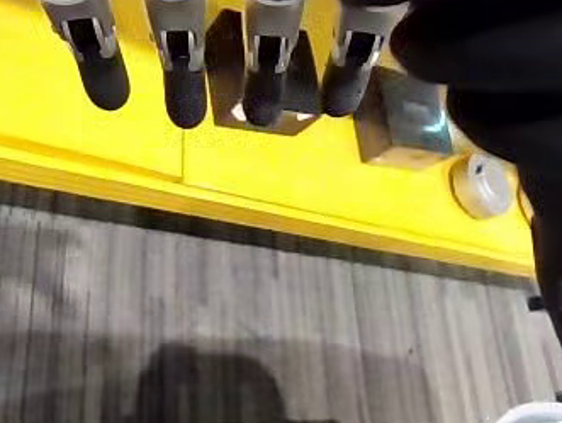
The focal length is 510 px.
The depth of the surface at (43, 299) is 58.8 centimeters.
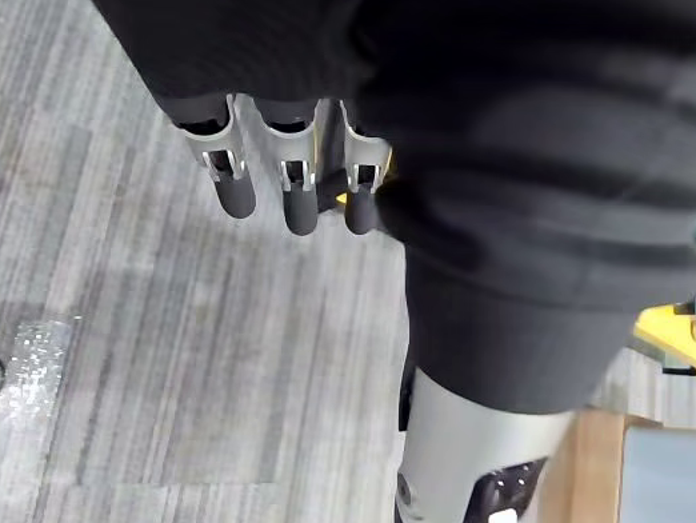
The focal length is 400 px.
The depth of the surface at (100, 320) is 56.8 centimeters.
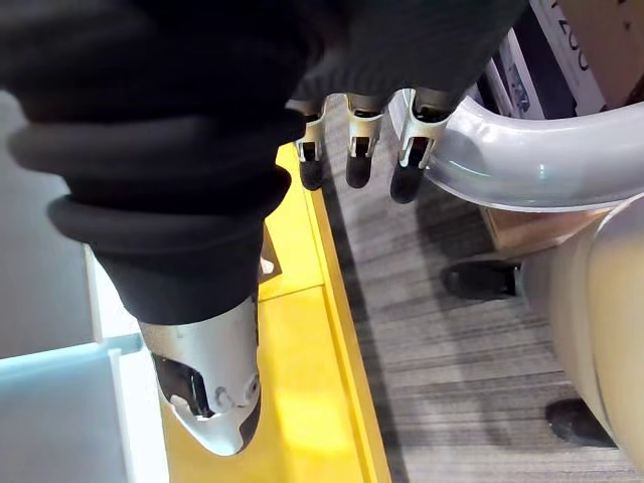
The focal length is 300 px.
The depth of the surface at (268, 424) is 49.7 centimeters.
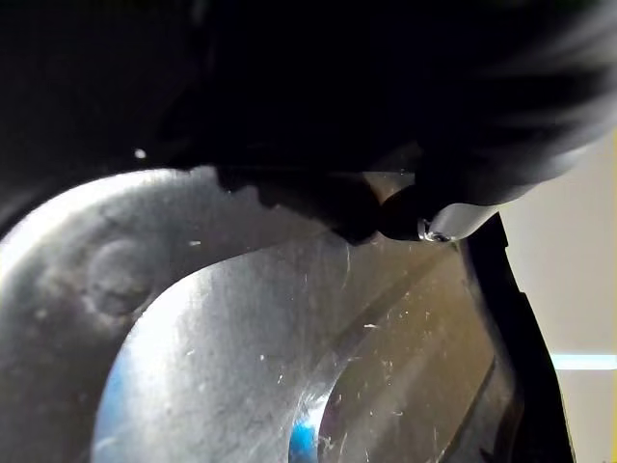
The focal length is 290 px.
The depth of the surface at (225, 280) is 9.2 centimeters.
